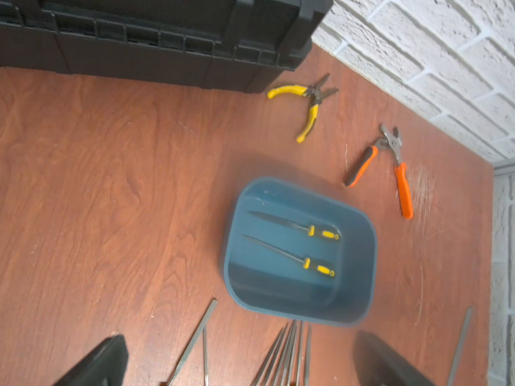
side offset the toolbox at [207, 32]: 0.038 metres left
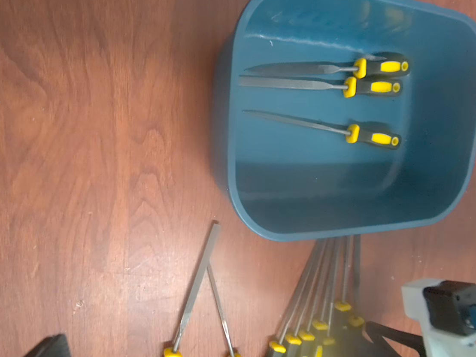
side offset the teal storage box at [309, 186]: 0.104 metres right
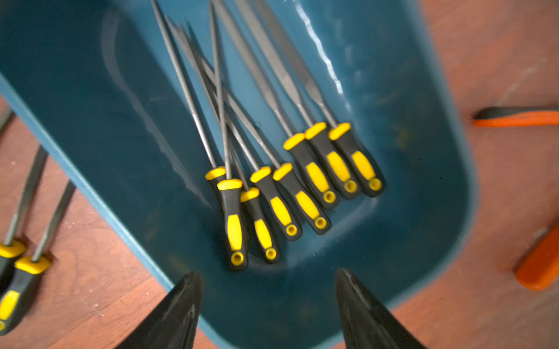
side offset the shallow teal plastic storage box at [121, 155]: 0.082 metres left
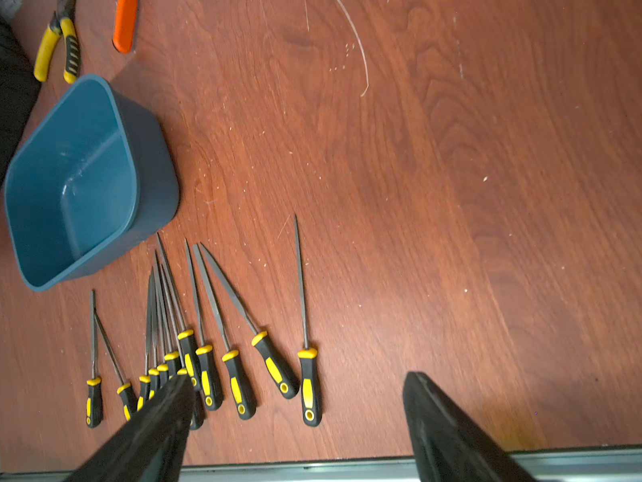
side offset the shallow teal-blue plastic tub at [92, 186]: 0.291 metres left
